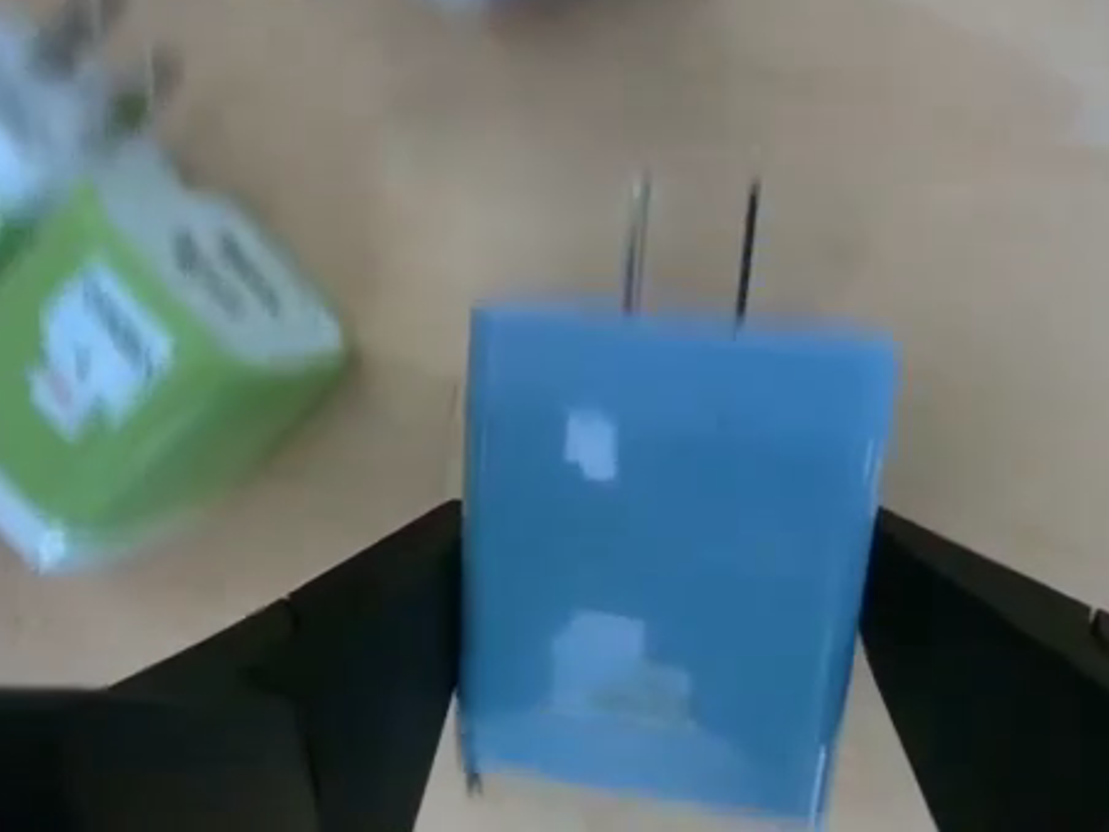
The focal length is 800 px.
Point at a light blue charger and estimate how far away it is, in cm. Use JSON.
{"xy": [673, 452], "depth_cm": 8.3}
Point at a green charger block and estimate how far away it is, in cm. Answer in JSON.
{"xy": [141, 357], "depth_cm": 8.6}
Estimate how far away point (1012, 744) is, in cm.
7.2
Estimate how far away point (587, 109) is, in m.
0.103
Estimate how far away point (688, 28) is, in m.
0.099
